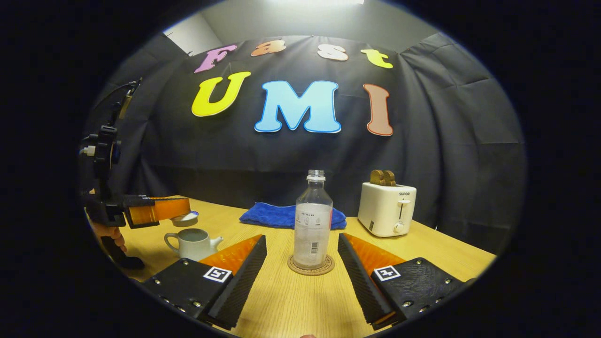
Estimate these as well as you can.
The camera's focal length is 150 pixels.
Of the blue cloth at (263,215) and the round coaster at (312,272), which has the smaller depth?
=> The round coaster.
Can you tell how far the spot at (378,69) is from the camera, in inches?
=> Roughly 21.3 in.
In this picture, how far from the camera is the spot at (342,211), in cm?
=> Roughly 55.5 cm.
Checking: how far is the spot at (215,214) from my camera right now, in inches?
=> Roughly 18.2 in.
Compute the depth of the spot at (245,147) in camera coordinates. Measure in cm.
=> Roughly 58.1 cm.
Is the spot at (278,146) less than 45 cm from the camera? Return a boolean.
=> False
